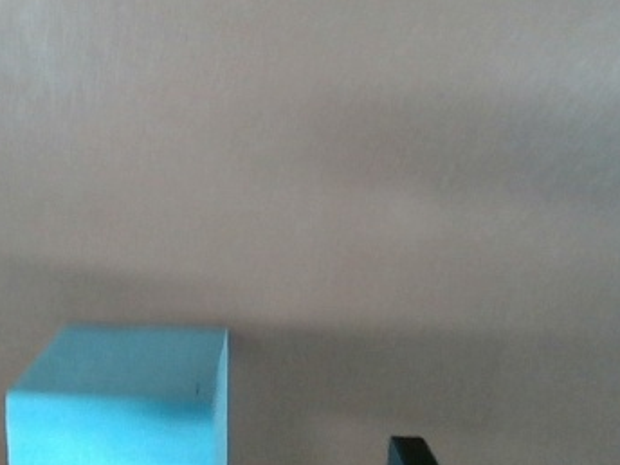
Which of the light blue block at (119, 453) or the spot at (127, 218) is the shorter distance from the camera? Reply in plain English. Between the light blue block at (119, 453) and the spot at (127, 218), the one more in the foreground is the light blue block at (119, 453).
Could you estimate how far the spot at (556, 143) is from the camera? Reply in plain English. The spot at (556, 143) sits 24.5 cm from the camera.
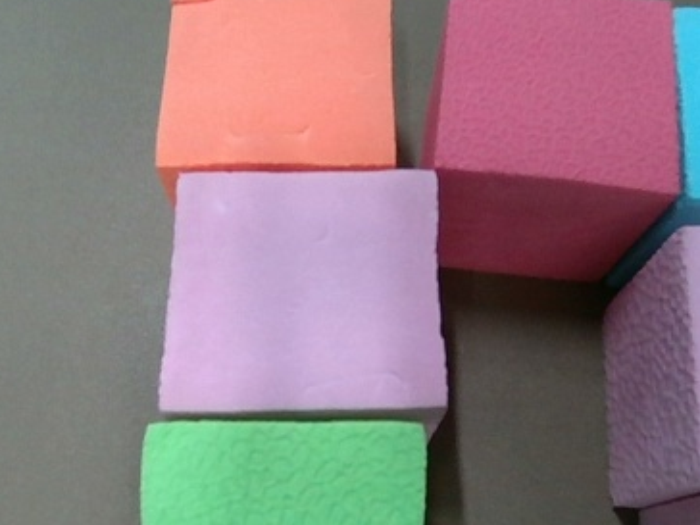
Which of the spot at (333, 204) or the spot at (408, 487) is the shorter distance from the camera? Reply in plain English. Between the spot at (333, 204) and the spot at (408, 487), the one more in the foreground is the spot at (408, 487).
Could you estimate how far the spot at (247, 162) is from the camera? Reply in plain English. The spot at (247, 162) sits 18.3 cm from the camera.
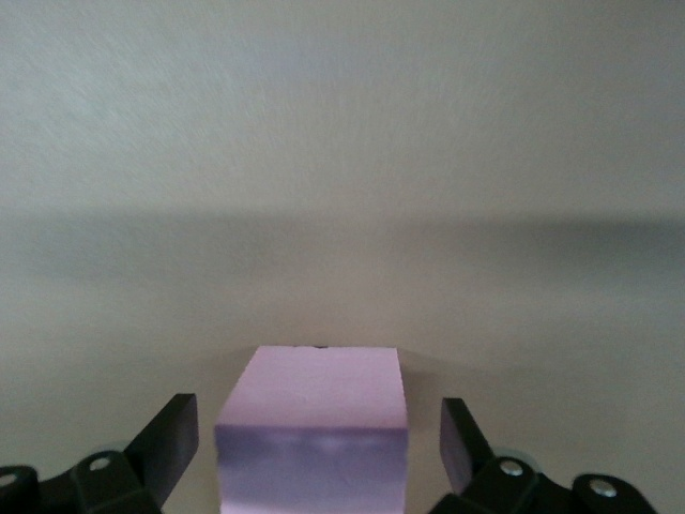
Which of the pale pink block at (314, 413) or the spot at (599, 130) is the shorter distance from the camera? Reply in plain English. Between the pale pink block at (314, 413) and the spot at (599, 130), the one more in the foreground is the pale pink block at (314, 413).
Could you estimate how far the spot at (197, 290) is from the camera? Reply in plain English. The spot at (197, 290) sits 17.9 cm from the camera.
